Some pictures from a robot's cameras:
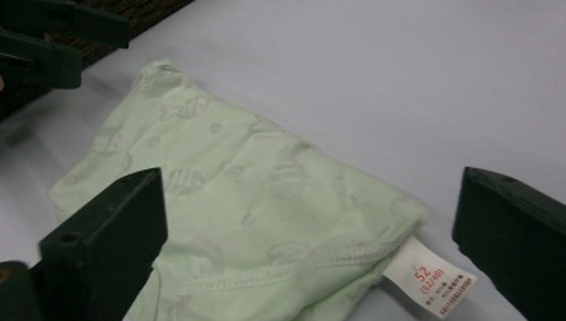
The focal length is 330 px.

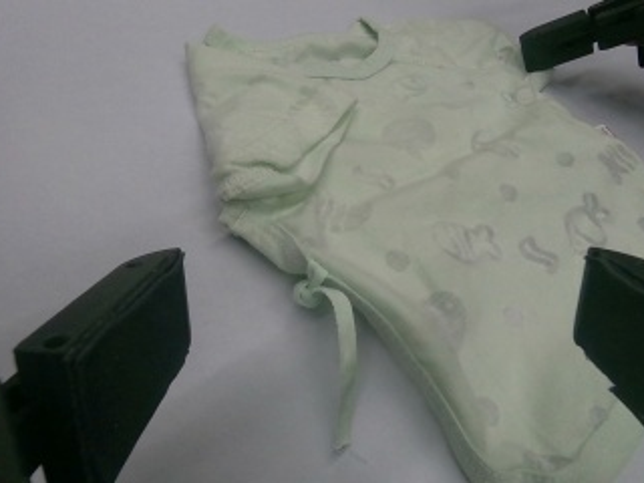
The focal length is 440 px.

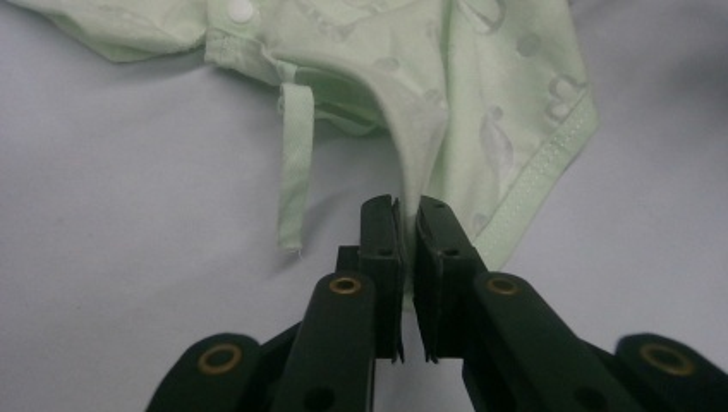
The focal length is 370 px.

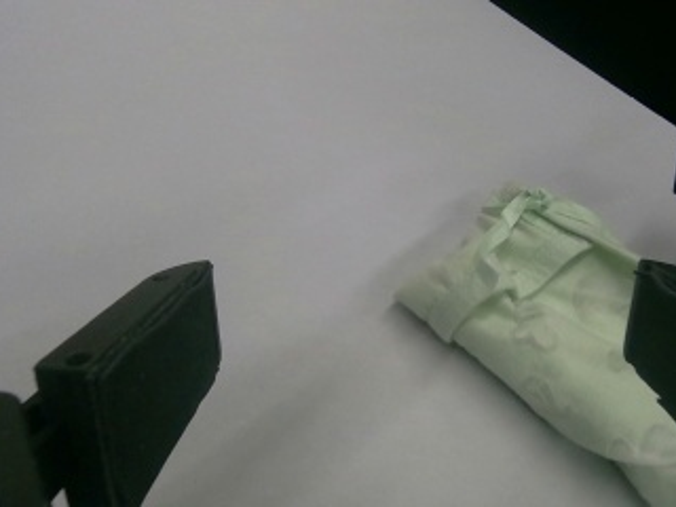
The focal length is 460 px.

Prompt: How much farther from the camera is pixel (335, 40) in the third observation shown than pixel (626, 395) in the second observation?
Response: 36 mm

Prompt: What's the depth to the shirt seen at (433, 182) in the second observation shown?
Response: ~179 mm

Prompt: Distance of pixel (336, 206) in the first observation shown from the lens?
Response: ~158 mm

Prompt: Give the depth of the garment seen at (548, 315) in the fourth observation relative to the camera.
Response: ~172 mm

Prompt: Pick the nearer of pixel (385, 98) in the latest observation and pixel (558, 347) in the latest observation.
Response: Pixel (558, 347) in the latest observation

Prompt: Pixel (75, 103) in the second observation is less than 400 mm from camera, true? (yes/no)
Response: Yes

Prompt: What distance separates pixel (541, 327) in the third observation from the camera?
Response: ~56 mm

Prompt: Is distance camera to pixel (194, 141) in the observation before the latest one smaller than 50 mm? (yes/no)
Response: No

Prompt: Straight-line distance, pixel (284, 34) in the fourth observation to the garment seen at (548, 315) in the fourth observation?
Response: ~250 mm

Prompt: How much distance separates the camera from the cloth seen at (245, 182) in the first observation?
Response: ~178 mm

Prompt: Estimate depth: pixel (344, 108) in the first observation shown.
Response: ~203 mm

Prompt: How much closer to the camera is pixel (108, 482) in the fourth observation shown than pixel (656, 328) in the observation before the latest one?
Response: 54 mm

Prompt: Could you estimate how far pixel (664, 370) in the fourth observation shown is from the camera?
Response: ~75 mm

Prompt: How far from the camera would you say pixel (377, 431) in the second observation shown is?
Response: ~121 mm

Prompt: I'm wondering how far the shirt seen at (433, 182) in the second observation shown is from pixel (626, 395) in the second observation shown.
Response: ~116 mm

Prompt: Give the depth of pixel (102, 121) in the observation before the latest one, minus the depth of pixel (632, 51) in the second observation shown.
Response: -242 mm

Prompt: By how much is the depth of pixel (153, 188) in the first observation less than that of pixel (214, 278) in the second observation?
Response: 57 mm

